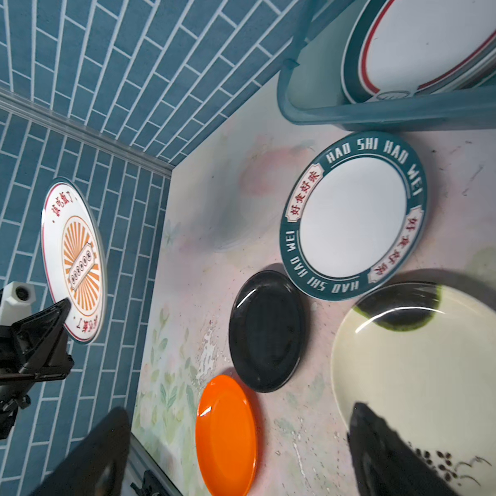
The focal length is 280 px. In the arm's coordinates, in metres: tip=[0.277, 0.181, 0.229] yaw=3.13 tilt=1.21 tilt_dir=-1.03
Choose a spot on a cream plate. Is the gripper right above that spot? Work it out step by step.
Cream plate: at (430, 357)
Going straight down, the gripper lands at: (462, 407)
Error right in the image ≈ -0.012 m
Error up in the image ≈ 0.035 m
Image right, in the arm's axes = (cos(yaw), sin(yaw)) = (cos(3.13), sin(3.13)) = (-1.000, 0.012)
Image up, in the arm's axes = (-sin(yaw), cos(yaw)) = (-0.012, -1.000)
Move = error right × image right + error up × image up = -0.012 × (-1.000, 0.012) + 0.035 × (-0.012, -1.000) = (0.012, -0.035) m
Goal = tip + move = (0.277, 0.181) + (0.012, -0.035) = (0.289, 0.146) m
Distance to move = √(0.012² + (-0.035)²) = 0.037 m
Lined up (within 0.02 m)? 0.037 ≥ 0.02, so no
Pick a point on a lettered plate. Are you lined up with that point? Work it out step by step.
Lettered plate: at (355, 207)
Going straight down, the gripper lands at: (462, 407)
Error right in the image ≈ -0.044 m
Error up in the image ≈ 0.194 m
Image right, in the arm's axes = (cos(yaw), sin(yaw)) = (cos(3.13), sin(3.13)) = (-1.000, 0.012)
Image up, in the arm's axes = (-sin(yaw), cos(yaw)) = (-0.012, -1.000)
Move = error right × image right + error up × image up = -0.044 × (-1.000, 0.012) + 0.194 × (-0.012, -1.000) = (0.042, -0.195) m
Goal = tip + move = (0.277, 0.181) + (0.042, -0.195) = (0.319, -0.014) m
Distance to move = √(0.042² + (-0.195)²) = 0.199 m
Lined up (within 0.02 m)? 0.199 ≥ 0.02, so no
